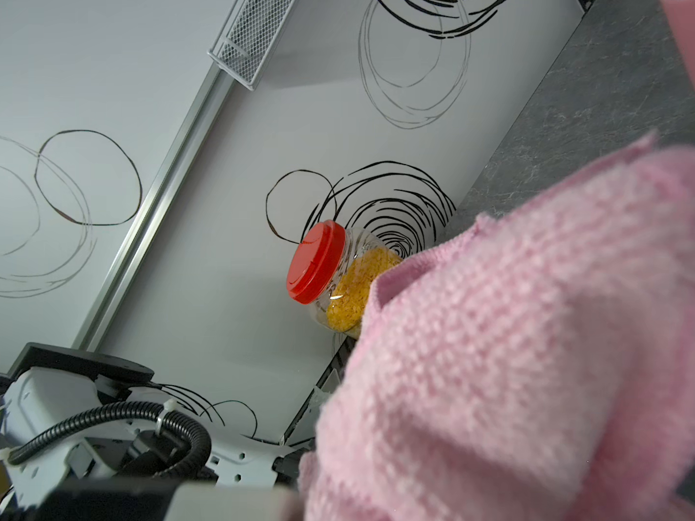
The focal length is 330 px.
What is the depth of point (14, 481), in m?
0.21
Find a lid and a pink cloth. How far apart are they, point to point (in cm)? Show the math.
Lid: at (317, 257), depth ≈ 39.3 cm
Pink cloth: at (518, 414), depth ≈ 4.2 cm
Offset in the image plane ≈ 11.7 cm
Depth offset = 39.3 − 4.2 = 35.1 cm
Straight-line distance = √(offset in the image plane² + depth offset²) = √(11.7² + 35.1²) = 37.0 cm
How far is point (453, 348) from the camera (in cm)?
4.3
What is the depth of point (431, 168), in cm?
60.0
